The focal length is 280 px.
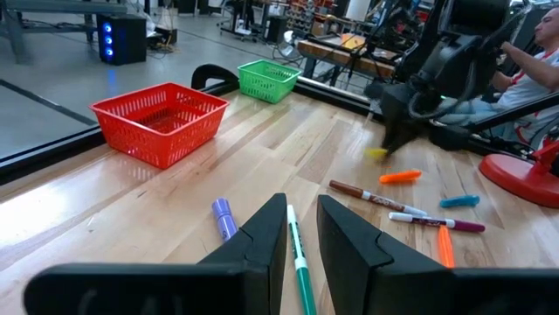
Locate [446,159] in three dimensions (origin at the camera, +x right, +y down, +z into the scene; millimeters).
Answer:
(354, -2, 602)

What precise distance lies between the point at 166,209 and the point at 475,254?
1.214ft

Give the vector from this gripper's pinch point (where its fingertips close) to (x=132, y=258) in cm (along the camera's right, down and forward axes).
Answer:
(-13.6, 6.4, 12.8)

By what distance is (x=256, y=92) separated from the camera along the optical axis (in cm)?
65.5

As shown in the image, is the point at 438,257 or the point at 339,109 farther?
the point at 339,109

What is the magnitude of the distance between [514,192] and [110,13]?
4113 mm

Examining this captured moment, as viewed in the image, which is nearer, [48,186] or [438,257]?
[48,186]

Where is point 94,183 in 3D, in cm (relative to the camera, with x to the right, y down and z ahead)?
(-20.2, 2.5, 30.4)

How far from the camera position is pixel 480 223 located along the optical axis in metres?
0.41

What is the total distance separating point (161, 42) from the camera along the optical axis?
4.23m

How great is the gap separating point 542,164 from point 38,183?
0.81 metres

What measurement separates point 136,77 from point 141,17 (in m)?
0.89

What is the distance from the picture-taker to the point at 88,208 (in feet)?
0.90

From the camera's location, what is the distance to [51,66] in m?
2.85

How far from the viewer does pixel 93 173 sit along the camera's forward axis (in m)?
0.32

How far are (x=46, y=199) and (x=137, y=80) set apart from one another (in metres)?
3.22

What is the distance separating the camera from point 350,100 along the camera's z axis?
30.75 inches

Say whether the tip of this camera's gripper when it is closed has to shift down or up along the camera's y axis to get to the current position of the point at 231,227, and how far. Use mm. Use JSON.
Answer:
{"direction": "down", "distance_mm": 45}

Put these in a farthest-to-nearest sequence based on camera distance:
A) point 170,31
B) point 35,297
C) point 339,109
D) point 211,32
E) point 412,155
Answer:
point 211,32 → point 170,31 → point 339,109 → point 412,155 → point 35,297

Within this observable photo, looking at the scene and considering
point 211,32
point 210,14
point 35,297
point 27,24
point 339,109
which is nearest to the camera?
point 35,297

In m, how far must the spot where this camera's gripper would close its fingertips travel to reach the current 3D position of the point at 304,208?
0.24

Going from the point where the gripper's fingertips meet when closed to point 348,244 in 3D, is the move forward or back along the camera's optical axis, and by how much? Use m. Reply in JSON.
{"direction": "back", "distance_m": 0.037}

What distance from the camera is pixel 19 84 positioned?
2.38m

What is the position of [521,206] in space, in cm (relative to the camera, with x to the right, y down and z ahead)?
(42.3, 8.0, 49.4)

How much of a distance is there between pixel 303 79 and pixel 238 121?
359mm

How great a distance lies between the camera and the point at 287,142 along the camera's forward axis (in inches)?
19.59

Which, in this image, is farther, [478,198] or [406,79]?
[406,79]
